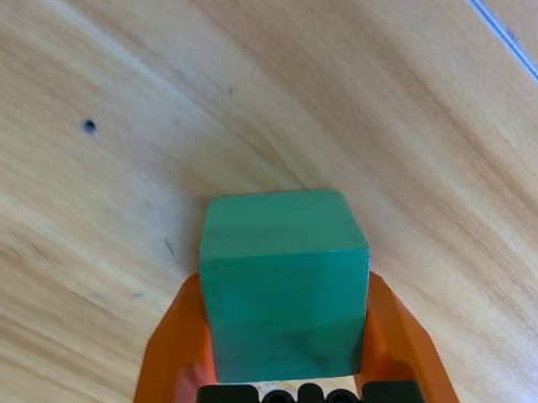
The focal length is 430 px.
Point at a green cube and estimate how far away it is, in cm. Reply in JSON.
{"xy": [283, 282], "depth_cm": 10.1}
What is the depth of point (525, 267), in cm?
15.2
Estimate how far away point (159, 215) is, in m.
0.138
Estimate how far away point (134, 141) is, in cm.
12.6
